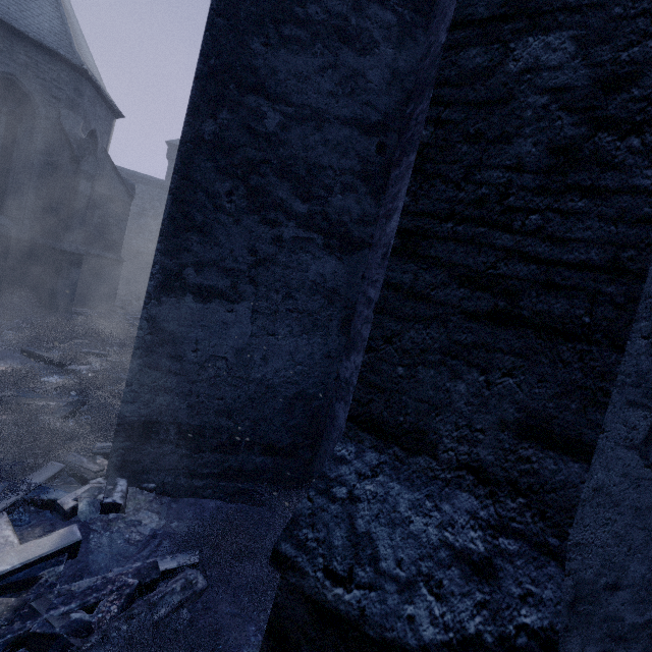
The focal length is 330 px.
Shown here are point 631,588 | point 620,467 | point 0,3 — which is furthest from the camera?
point 0,3

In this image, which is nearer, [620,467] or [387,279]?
[387,279]

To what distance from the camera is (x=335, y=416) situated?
13.1 ft

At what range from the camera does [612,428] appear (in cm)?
229

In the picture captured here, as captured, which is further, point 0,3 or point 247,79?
point 0,3

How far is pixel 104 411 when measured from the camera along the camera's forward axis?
482cm

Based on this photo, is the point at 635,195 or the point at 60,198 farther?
the point at 60,198

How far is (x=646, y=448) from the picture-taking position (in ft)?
7.83

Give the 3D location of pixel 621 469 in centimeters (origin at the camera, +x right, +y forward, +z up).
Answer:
(214, 236, -104)

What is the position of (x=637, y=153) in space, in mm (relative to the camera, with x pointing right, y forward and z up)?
(741, 776, 411)

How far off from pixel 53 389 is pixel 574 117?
7.16m

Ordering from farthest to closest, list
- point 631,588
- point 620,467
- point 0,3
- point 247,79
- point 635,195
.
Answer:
point 0,3 → point 247,79 → point 631,588 → point 620,467 → point 635,195

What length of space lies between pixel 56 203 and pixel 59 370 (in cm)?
602

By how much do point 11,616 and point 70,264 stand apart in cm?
1007

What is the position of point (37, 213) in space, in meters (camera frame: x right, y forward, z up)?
(-8.46, 9.55, 3.30)

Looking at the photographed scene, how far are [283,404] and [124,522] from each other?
202cm

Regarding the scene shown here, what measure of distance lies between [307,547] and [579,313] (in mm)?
887

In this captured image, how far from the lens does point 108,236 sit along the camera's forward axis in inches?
502

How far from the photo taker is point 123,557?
9.91ft

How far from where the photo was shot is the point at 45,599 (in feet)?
7.82

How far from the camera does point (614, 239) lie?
78cm

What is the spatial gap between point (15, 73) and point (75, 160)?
2.27m

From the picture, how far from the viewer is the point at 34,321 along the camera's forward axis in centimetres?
827
